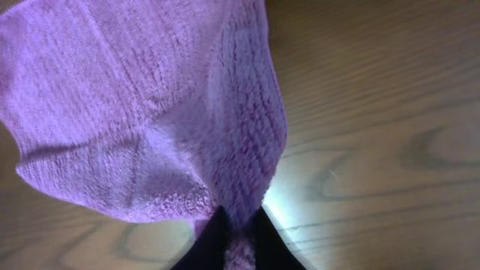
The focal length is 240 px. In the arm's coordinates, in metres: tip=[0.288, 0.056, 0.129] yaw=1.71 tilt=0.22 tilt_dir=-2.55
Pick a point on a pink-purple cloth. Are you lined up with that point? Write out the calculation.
Pink-purple cloth: pixel (142, 116)
Spot straight below the gripper: (253, 137)
Offset right in the picture ≈ -0.104 m
Offset up in the picture ≈ 0.019 m
Picture right, in the arm's axes = (cos(yaw), sin(yaw)) = (cos(1.71), sin(1.71)) = (-0.139, 0.990)
Picture up, in the arm's axes = (-sin(yaw), cos(yaw)) = (-0.990, -0.139)
Move = offset right * picture right + offset up * picture up = -0.104 * (-0.139, 0.990) + 0.019 * (-0.990, -0.139) = (-0.004, -0.106) m
Goal = tip + move = (0.288, 0.056) + (-0.004, -0.106) = (0.284, -0.050) m
Length of the move = sqrt((-0.004)^2 + (-0.106)^2) = 0.106 m
Lined up (within 0.02 m)? 0.106 >= 0.02, so no
